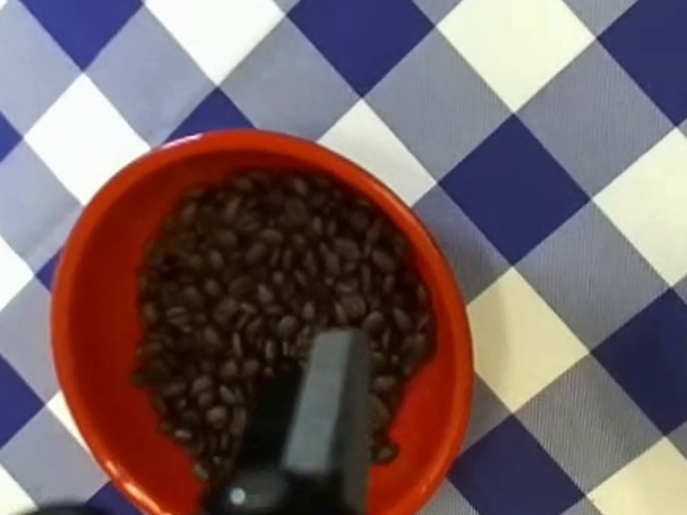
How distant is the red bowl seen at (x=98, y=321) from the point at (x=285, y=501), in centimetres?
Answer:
It comes to 37.0 centimetres.
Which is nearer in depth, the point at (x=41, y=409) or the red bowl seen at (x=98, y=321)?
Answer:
The red bowl seen at (x=98, y=321).
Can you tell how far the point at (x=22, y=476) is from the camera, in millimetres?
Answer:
Roughly 560 millimetres from the viewpoint.
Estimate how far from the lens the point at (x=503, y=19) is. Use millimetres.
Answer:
About 429 millimetres from the camera.
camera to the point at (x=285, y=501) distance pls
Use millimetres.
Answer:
About 115 millimetres.
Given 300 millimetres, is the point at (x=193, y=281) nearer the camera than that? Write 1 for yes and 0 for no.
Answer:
0
